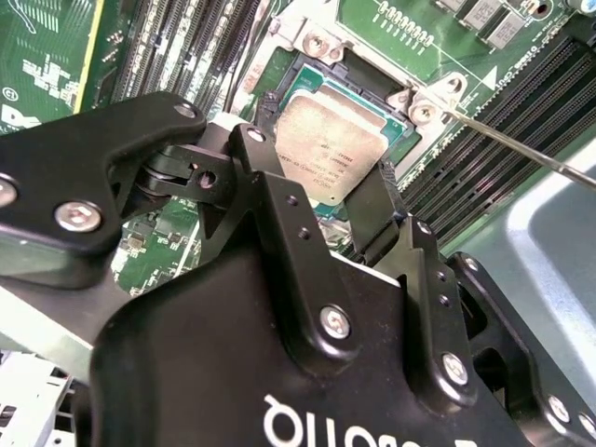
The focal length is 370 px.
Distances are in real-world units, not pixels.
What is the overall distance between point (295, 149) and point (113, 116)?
0.07 m

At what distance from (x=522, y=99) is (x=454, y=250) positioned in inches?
3.04

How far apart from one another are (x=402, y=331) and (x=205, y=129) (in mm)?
83

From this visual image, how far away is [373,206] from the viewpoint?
0.15m

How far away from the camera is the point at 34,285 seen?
61 mm

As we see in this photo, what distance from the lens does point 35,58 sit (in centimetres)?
12.8

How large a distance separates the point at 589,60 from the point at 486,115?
0.03 metres

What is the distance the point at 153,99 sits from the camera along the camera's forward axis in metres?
0.10

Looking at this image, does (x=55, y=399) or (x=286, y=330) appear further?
(x=55, y=399)

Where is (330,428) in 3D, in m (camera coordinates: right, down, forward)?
(0.005, 0.033, 0.059)

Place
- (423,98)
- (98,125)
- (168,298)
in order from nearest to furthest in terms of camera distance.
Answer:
(168,298) < (98,125) < (423,98)

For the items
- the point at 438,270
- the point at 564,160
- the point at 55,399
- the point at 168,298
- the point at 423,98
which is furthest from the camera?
the point at 55,399

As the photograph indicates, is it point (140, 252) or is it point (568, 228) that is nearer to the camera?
point (568, 228)

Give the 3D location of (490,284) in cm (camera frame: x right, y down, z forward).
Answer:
(6.4, 2.0, 12.0)

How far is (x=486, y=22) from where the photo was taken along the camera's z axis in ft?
0.38

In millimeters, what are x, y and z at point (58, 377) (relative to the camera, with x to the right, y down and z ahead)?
(-148, 97, 226)

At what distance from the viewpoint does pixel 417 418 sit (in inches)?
2.71

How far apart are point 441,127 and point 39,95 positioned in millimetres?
152

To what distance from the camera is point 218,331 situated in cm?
6.2

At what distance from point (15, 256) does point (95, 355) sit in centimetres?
1.9

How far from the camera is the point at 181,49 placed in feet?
0.40

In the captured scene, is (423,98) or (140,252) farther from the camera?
(140,252)

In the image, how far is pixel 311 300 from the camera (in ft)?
0.22
